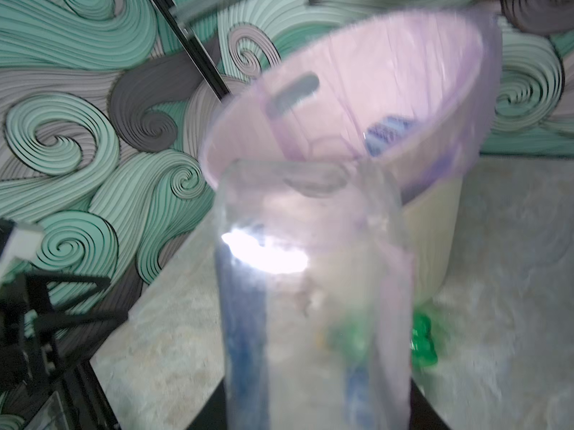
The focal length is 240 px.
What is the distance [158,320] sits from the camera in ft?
1.969

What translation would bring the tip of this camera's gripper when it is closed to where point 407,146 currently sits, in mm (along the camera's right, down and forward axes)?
(59, -86, 37)

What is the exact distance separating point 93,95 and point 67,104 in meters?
0.051

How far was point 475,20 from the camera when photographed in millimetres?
170

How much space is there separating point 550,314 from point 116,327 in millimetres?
526

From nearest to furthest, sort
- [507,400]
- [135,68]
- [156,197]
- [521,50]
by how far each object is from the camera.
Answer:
1. [507,400]
2. [521,50]
3. [135,68]
4. [156,197]

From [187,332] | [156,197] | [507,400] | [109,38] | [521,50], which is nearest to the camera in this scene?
[507,400]

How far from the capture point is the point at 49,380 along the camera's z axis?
262 millimetres

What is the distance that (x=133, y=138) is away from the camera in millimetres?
659

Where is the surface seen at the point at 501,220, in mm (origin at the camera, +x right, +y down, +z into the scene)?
(347, 9, 353)

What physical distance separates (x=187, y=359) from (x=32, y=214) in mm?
425

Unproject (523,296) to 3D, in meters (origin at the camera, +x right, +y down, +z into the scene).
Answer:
(0.316, 0.103, 0.289)

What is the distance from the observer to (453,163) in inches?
6.51

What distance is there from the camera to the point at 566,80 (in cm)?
31.5

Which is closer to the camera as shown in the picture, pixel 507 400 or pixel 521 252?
pixel 507 400

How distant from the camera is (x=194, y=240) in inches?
28.39

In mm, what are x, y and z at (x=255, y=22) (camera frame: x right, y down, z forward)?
(-66, -408, 554)

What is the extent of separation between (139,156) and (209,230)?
0.818 ft

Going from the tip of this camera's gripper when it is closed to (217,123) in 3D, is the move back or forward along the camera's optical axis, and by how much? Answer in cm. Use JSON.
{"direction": "forward", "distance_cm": 19.5}

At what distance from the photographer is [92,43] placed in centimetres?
57.4

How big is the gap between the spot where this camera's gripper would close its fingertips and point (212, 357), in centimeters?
45.1

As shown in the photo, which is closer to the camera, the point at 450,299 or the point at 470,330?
the point at 470,330

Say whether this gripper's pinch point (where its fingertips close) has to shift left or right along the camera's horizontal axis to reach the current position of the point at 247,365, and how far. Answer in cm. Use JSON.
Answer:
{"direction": "left", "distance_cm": 2.1}

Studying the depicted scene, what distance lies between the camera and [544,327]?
0.864 feet

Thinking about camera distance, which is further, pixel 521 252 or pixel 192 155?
pixel 192 155

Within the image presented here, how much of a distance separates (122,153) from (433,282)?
724 mm

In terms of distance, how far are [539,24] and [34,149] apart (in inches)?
35.32
